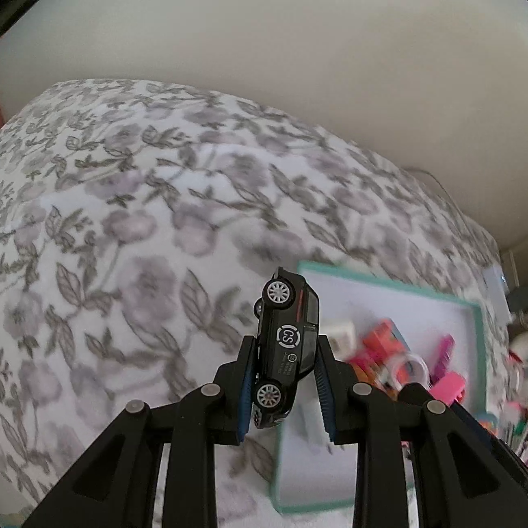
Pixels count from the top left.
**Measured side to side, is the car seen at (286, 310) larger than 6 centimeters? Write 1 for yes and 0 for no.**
0

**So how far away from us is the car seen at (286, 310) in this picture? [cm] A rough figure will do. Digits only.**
10

